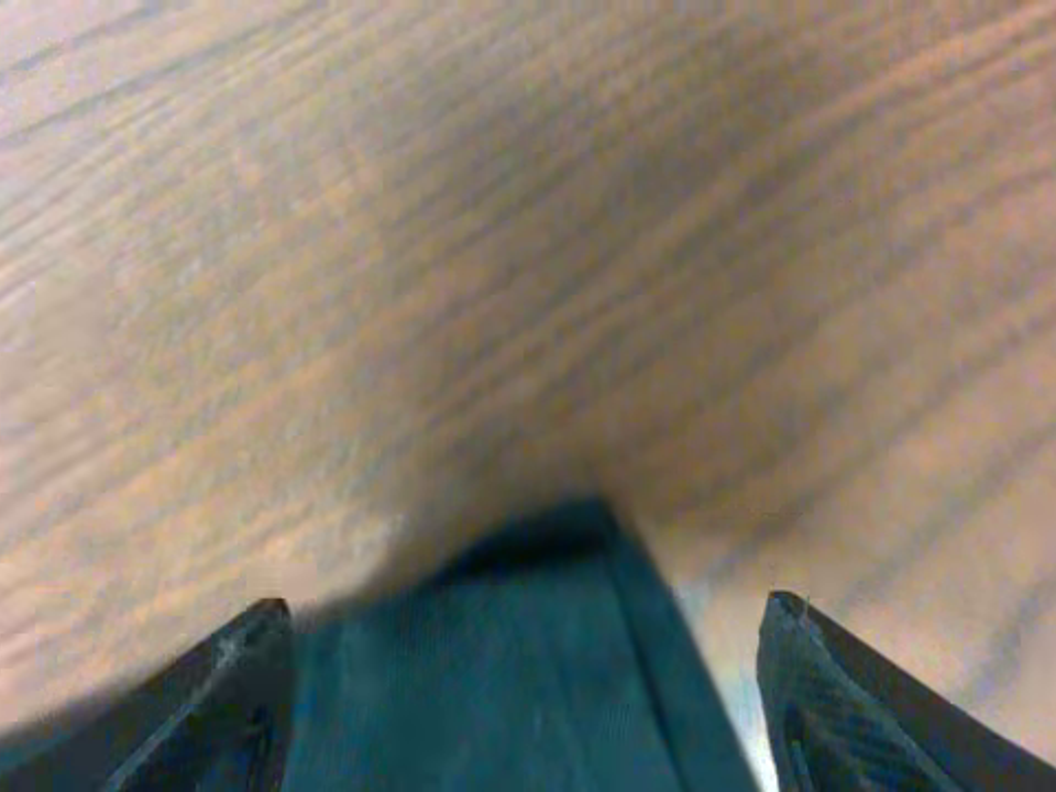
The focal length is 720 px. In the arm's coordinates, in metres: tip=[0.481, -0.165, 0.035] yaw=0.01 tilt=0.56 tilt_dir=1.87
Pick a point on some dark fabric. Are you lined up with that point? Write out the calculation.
Dark fabric: pixel (515, 680)
Where the gripper would land: (558, 601)
Offset right in the picture ≈ -0.008 m
Offset up in the picture ≈ -0.016 m
Picture right, in the arm's axes = (cos(yaw), sin(yaw)) = (cos(0.01), sin(0.01)) = (1.000, 0.010)
Picture up, in the arm's axes = (-sin(yaw), cos(yaw)) = (-0.010, 1.000)
Move = offset right * picture right + offset up * picture up = -0.008 * (1.000, 0.010) + (-0.016) * (-0.010, 1.000) = (-0.008, -0.016) m
Goal = tip + move = (0.481, -0.165) + (-0.008, -0.016) = (0.473, -0.181) m
Length of the move = sqrt((-0.008)^2 + (-0.016)^2) = 0.018 m
Lined up (within 0.02 m)? 0.018 < 0.02, so yes
